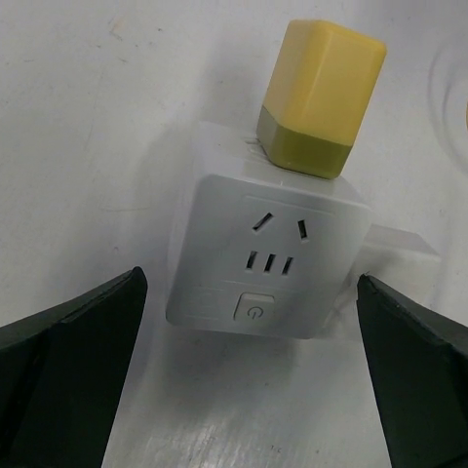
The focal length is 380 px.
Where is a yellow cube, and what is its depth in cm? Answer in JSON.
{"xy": [329, 63], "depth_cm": 11.1}
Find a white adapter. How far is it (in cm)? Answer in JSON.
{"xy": [268, 238], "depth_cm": 12.1}
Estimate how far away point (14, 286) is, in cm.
15.7
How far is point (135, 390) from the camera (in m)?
0.164
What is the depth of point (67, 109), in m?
0.178
